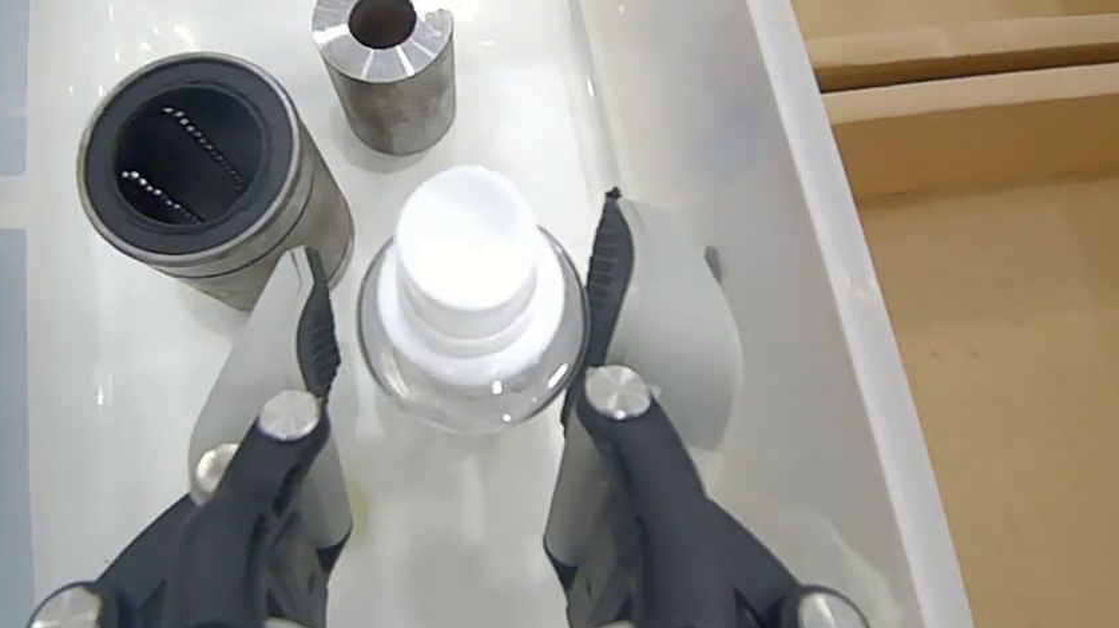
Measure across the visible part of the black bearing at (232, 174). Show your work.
Actual size ≈ 4.9 cm
Edges: (108, 241), (309, 134)
Size in the image = √((309 − 108)² + (241 − 134)²) = 228 px
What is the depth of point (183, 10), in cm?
22.9
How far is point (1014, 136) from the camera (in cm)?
16.5
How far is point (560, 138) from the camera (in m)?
0.217
